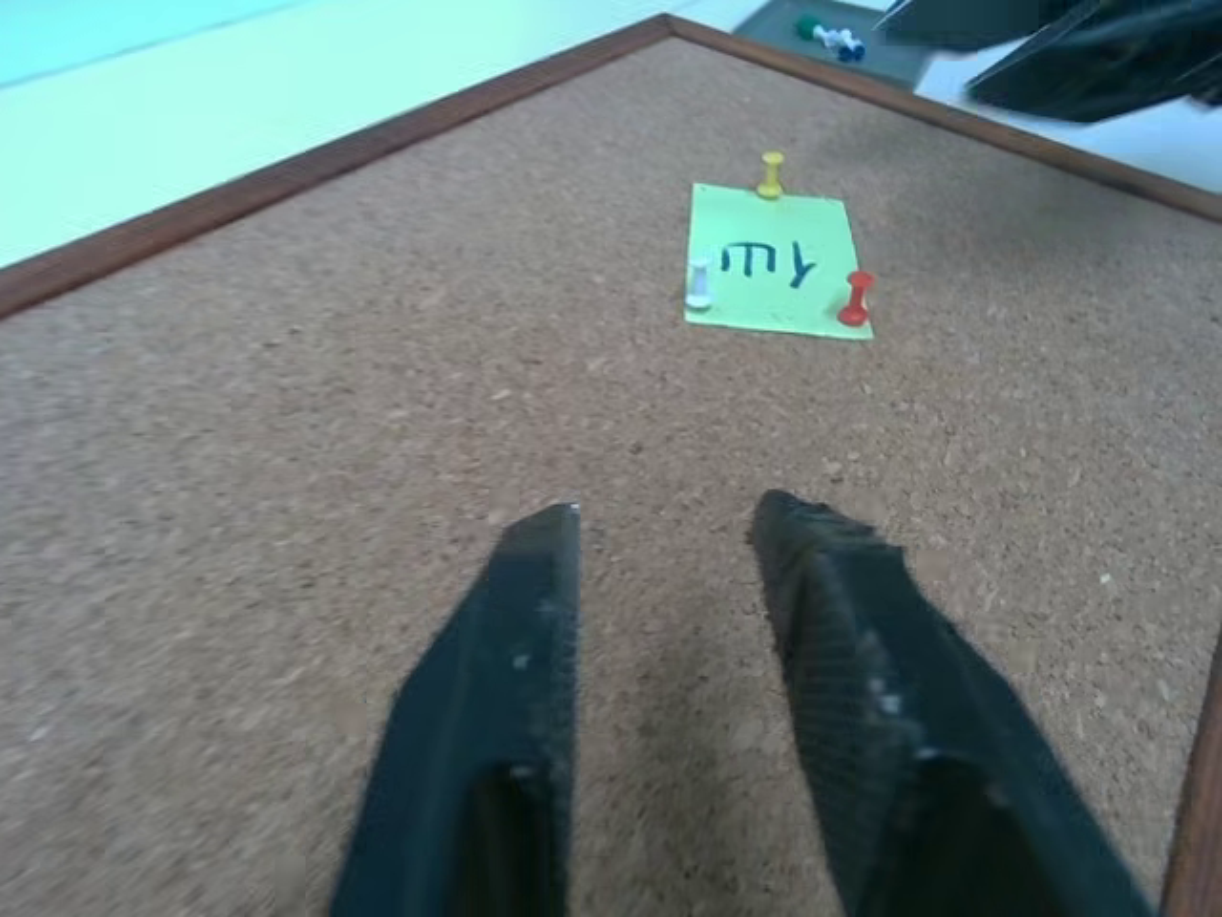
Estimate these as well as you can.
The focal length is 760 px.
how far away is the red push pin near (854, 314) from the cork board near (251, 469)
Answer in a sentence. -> It comes to 15.1 centimeters.
